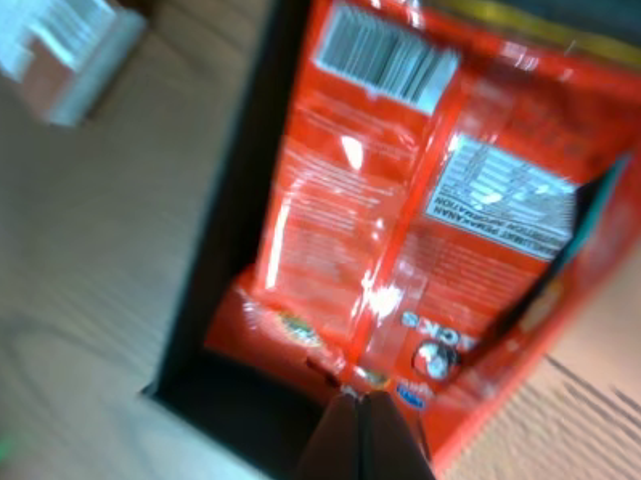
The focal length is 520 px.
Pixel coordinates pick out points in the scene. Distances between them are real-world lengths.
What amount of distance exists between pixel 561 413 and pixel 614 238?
47 mm

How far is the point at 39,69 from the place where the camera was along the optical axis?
0.889 feet

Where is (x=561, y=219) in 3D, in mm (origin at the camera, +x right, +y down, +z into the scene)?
(73, -6, 152)

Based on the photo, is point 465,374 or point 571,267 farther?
point 465,374

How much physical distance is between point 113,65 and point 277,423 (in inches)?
7.83

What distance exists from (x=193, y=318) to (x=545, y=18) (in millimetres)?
158

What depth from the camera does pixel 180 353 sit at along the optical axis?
0.686 feet

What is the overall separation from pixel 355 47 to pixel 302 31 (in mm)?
20

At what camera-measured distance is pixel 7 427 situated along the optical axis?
386 mm

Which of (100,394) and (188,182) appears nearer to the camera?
(188,182)

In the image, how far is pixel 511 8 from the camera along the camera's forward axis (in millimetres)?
141

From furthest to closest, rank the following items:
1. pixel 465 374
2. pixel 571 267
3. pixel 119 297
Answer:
pixel 119 297
pixel 465 374
pixel 571 267

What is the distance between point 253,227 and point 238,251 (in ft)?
0.04

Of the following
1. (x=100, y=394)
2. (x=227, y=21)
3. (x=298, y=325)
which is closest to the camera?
(x=298, y=325)

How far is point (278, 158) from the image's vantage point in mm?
195

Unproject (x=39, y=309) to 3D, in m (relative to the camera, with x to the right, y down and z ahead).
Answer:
(-0.181, 0.045, 0.347)

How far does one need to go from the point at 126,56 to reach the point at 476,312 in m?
0.23

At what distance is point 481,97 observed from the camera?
0.481 ft

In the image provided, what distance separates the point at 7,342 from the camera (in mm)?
368

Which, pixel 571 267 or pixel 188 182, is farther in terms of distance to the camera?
pixel 188 182

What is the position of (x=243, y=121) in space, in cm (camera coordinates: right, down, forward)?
(-2.5, -3.9, 17.1)

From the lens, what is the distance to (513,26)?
14.7 cm

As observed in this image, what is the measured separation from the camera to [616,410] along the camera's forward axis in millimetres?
124
